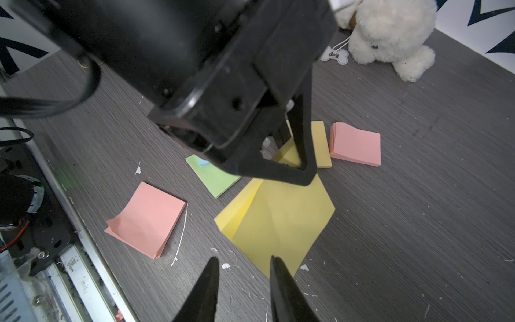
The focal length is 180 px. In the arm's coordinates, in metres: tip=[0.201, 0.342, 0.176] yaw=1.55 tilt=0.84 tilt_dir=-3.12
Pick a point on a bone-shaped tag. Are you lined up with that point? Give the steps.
Bone-shaped tag: at (338, 55)
Where the gripper would land if it went straight down: (250, 261)
Gap right in the picture ≈ 0.164 m
Gap up in the picture ≈ 0.321 m
Picture right, in the arm's axes = (cos(yaw), sin(yaw)) = (cos(1.55), sin(1.55)) = (0.021, 1.000)
Picture up, in the arm's axes = (-sin(yaw), cos(yaw)) = (-1.000, 0.021)
Move = gap right * picture right + gap up * picture up = 0.164 * (0.021, 1.000) + 0.321 * (-1.000, 0.021) = (-0.318, 0.171) m
Goal = tip + move = (0.201, 0.342) + (-0.318, 0.171) = (-0.117, 0.513) m
Distance to move = sqrt((-0.318)^2 + 0.171^2) = 0.361 m
Lined up (within 0.02 m)? 0.361 >= 0.02, so no
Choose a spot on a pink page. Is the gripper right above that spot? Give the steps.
Pink page: at (143, 225)
Where the gripper would land if it went straight down: (250, 261)
Gap right in the picture ≈ -0.152 m
Gap up in the picture ≈ 0.028 m
Picture right, in the arm's axes = (cos(yaw), sin(yaw)) = (cos(1.55), sin(1.55)) = (0.021, 1.000)
Picture up, in the arm's axes = (-sin(yaw), cos(yaw)) = (-1.000, 0.021)
Move = gap right * picture right + gap up * picture up = -0.152 * (0.021, 1.000) + 0.028 * (-1.000, 0.021) = (-0.031, -0.151) m
Goal = tip + move = (0.201, 0.342) + (-0.031, -0.151) = (0.170, 0.191) m
Distance to move = sqrt((-0.031)^2 + (-0.151)^2) = 0.154 m
Lined up (within 0.02 m)? 0.154 >= 0.02, so no
